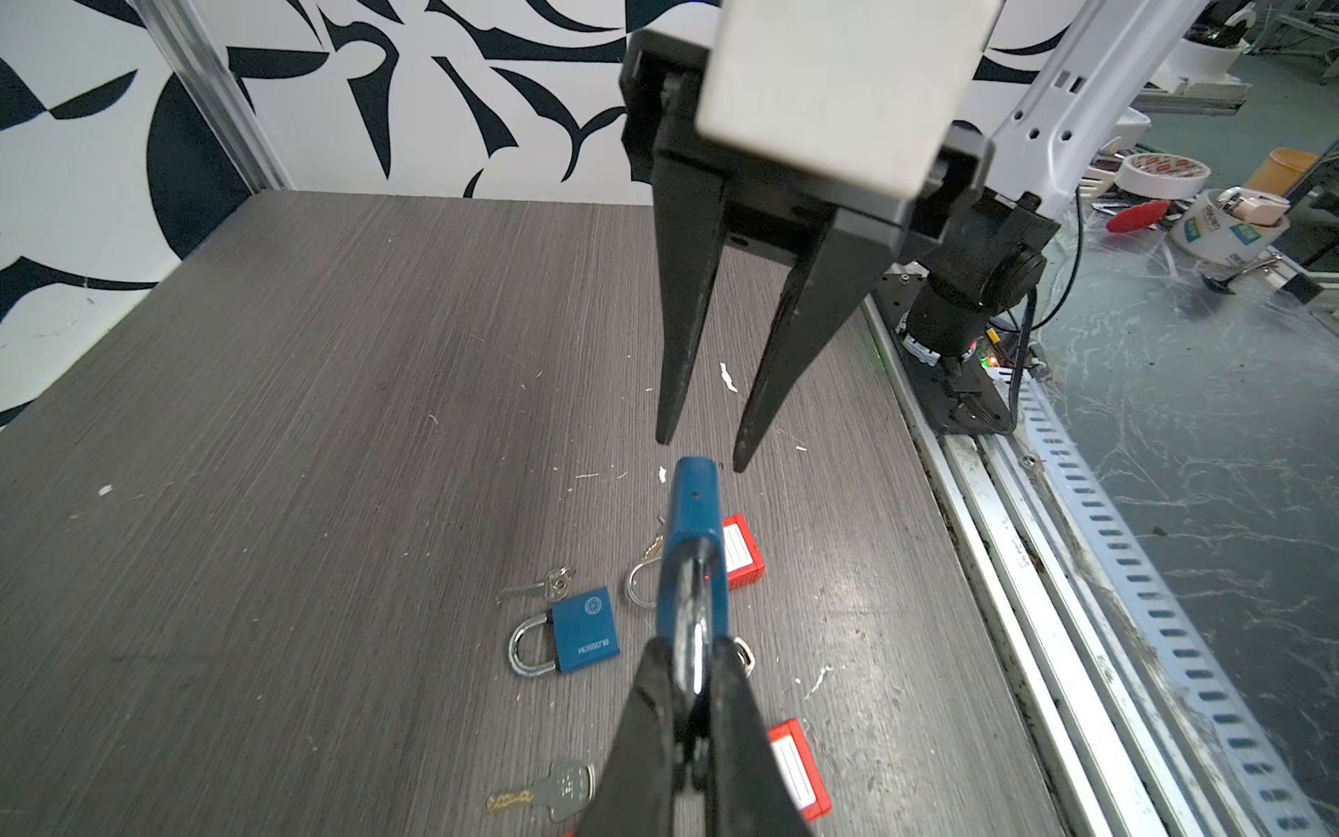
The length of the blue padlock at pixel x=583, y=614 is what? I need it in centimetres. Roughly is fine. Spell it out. seven centimetres
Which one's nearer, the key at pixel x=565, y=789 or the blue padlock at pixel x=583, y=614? the key
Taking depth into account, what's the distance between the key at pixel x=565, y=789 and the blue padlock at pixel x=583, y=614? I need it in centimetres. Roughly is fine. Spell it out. eight centimetres
